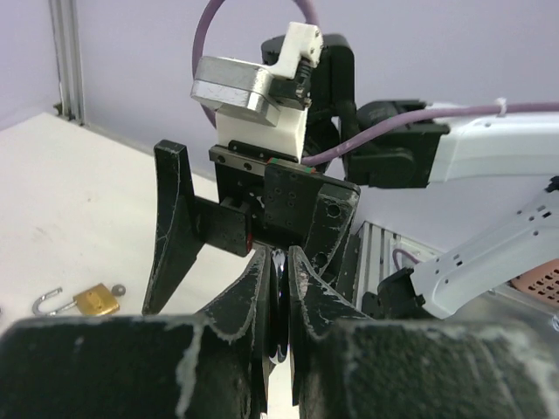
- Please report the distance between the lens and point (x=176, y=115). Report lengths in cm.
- It's roughly 74.9 centimeters from the lens.
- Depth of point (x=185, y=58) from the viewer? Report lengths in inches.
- I'd estimate 26.4 inches.
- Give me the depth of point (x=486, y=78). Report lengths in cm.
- I'd estimate 56.0 centimeters.
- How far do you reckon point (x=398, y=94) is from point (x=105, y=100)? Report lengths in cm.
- approx 63.7 centimeters
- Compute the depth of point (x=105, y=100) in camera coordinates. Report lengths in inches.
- 30.3 inches from the camera.
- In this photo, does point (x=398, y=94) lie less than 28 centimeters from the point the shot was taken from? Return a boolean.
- False
